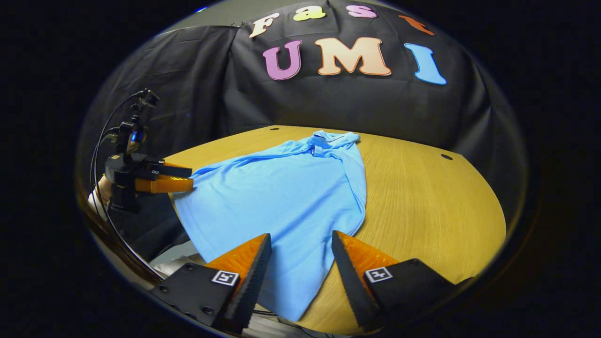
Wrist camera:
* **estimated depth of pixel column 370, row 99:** 56.8 centimeters.
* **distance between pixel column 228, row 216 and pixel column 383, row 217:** 20.9 centimeters.
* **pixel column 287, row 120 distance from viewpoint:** 85.9 centimeters.
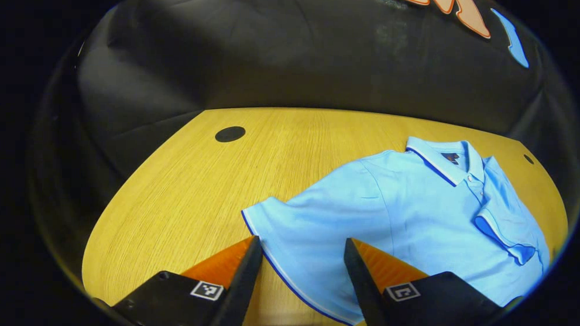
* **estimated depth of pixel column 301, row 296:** 10.6 centimeters.
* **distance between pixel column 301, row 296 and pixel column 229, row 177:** 15.9 centimeters.
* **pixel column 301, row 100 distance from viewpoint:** 35.7 centimeters.
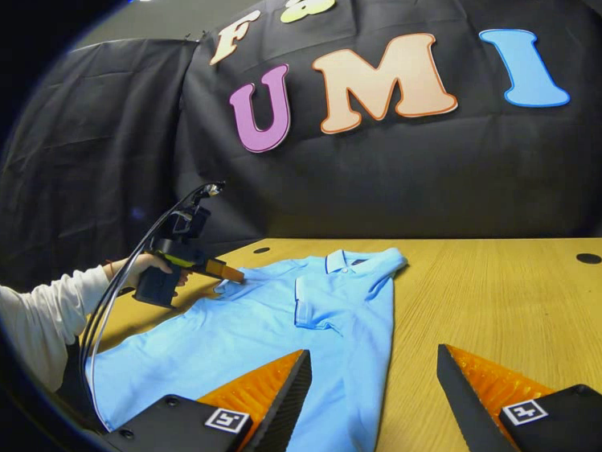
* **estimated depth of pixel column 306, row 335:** 29.1 centimeters.
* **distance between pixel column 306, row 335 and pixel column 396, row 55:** 73.0 centimeters.
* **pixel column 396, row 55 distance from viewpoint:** 50.2 centimeters.
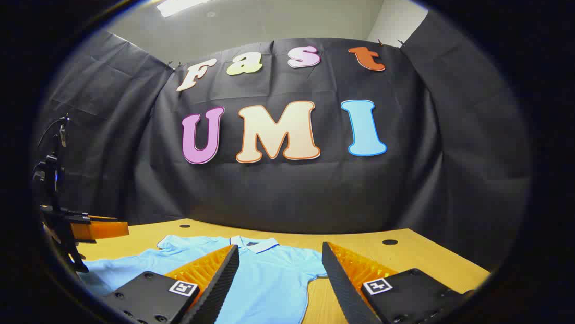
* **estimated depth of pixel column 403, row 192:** 59.6 centimeters.
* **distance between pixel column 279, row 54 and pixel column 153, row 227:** 125.4 centimeters.
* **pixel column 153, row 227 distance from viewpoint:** 47.5 centimeters.
